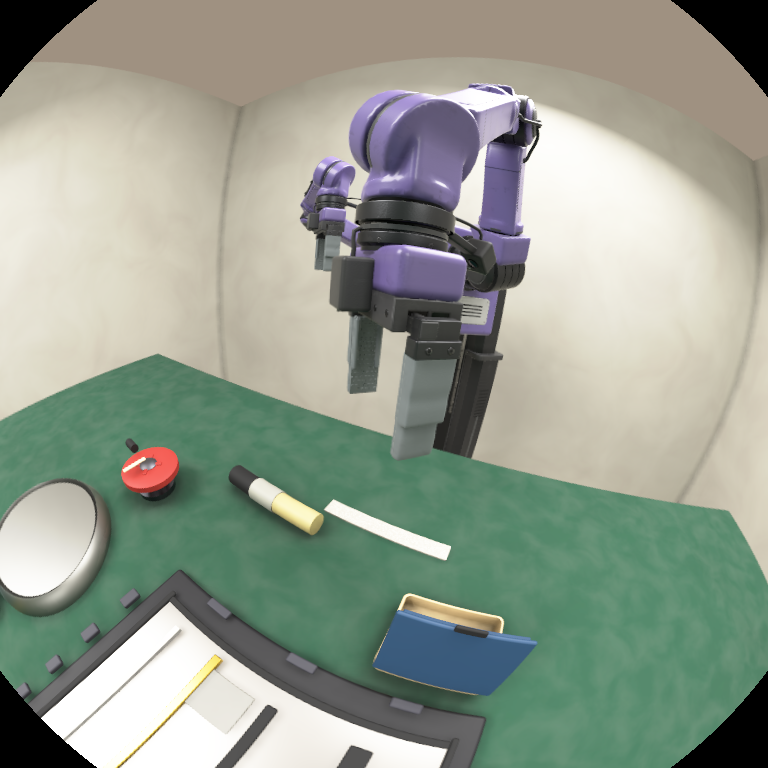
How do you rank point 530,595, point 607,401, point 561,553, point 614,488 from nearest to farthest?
point 530,595, point 561,553, point 607,401, point 614,488

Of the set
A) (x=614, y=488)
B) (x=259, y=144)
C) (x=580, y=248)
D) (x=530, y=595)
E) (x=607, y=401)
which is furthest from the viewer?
(x=259, y=144)

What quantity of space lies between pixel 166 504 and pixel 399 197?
1.383 ft

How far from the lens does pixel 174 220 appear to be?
133.4 cm

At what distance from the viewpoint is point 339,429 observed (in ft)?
1.685

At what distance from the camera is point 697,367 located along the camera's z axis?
0.888 meters

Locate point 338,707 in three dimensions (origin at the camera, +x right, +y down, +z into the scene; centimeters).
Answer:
(-3.5, 24.5, 11.7)

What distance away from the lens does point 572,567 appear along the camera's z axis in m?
0.253

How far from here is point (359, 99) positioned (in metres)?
1.085

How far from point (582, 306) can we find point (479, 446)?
3.050ft

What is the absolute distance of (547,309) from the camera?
1180 millimetres

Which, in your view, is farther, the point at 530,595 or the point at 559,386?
the point at 559,386

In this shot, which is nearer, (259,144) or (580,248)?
(580,248)

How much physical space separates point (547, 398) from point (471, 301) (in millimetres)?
978

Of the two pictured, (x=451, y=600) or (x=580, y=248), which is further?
(x=580, y=248)

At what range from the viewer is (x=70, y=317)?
2.860 feet

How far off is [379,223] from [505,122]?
253mm

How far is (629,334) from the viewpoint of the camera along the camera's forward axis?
1038 millimetres

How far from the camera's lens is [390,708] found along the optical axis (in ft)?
0.392

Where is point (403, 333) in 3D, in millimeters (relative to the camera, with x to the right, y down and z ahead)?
(102, -265, 1498)

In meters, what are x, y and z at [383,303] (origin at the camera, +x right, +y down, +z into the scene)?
(0.000, -0.047, 0.165)

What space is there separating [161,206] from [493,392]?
2.309 metres

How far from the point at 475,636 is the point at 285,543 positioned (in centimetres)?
22.9
